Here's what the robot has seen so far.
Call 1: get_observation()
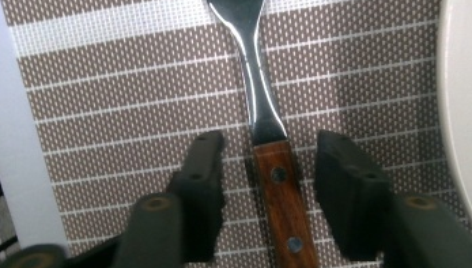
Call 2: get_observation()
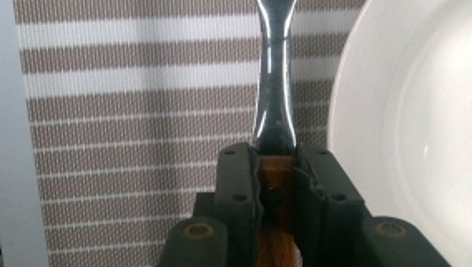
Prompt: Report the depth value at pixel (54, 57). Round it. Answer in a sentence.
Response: I'd say 0.17m.

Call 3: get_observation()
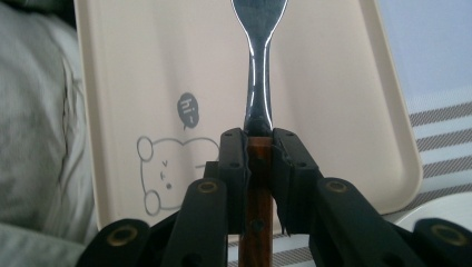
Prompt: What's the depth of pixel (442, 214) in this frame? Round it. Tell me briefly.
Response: Looks like 0.17m.

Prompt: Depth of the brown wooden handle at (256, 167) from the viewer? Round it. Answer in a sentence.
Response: It's 0.08m away.

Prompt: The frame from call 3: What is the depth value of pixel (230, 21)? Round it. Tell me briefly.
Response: Close to 0.23m.

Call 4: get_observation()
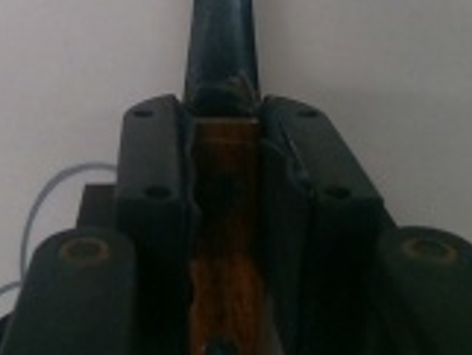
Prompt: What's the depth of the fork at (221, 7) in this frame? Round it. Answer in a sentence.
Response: The fork at (221, 7) sits about 0.09m away.

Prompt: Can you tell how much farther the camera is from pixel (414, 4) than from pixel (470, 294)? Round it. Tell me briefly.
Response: 0.04m more distance.

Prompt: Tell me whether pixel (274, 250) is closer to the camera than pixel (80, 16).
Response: yes

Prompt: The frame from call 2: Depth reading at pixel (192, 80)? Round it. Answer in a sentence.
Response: It's about 0.18m away.

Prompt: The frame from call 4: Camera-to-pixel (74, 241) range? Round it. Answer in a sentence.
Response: It's 0.07m away.

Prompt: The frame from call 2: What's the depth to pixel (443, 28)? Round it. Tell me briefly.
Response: 0.17m or so.

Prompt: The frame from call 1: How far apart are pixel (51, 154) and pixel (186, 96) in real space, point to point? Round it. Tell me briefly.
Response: approx 0.06m

